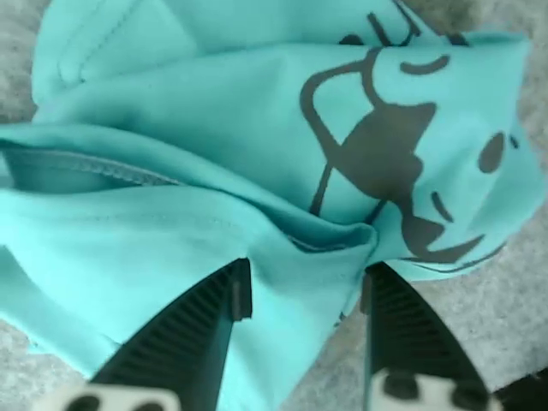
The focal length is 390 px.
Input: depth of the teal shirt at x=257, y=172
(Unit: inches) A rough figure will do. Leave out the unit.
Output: 5
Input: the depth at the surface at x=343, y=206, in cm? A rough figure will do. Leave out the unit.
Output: 12
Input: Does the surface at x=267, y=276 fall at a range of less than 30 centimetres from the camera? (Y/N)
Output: Y
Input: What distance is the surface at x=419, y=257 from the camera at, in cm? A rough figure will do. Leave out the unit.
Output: 13
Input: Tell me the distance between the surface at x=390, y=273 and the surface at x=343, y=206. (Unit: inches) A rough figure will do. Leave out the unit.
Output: 1
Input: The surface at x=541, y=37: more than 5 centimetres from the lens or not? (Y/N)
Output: Y
